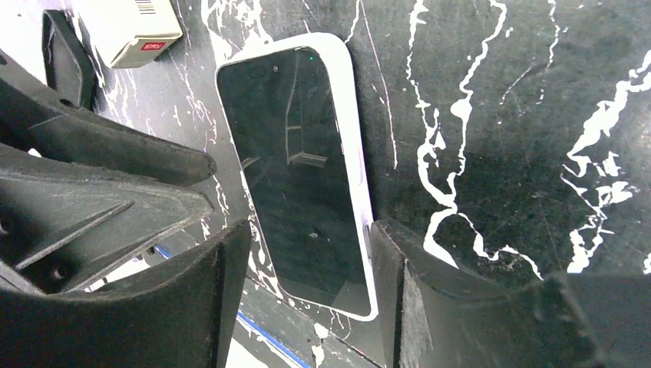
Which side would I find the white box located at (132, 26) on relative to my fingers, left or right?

Left

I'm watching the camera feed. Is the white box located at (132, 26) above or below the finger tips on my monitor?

Above

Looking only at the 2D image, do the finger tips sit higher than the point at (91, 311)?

Yes

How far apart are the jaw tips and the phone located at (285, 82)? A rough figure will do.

Approx. 7 centimetres

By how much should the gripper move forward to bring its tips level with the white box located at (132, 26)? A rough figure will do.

Approx. 11 centimetres

